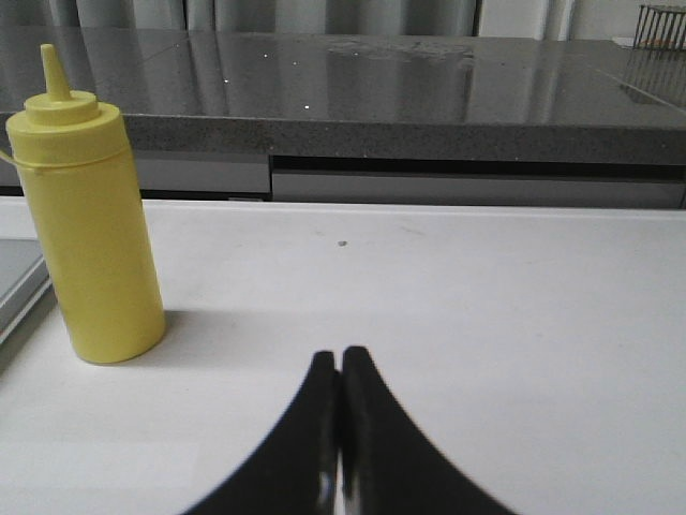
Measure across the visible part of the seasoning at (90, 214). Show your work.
Actual size ≈ 17.5 cm
Opposite edges: (44, 92), (144, 353)
Size in the image = sqrt((144 - 44)^2 + (353 - 92)^2) = 280 px
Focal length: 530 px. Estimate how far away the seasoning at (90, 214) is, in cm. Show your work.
Distance from the camera = focal length * actual size / size in the image = 530 * 17.5 / 280 = 33.1 cm
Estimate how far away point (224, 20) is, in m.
1.07
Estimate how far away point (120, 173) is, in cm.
31.2
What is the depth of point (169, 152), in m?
0.57
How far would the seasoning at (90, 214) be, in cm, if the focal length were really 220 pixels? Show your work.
Distance from the camera = focal length * actual size / size in the image = 220 * 17.5 / 280 = 13.8 cm
